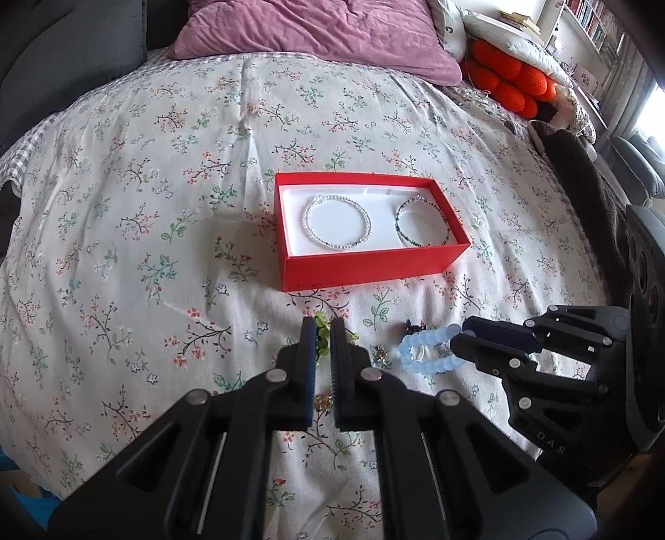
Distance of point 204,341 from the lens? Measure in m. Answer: about 0.184 metres
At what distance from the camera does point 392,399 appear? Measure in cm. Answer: about 6.4 centimetres
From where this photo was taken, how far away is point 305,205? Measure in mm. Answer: about 226 millimetres
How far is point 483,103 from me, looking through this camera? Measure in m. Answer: about 0.504 metres
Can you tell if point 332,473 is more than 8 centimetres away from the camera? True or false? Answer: true
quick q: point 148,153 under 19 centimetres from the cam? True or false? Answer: false
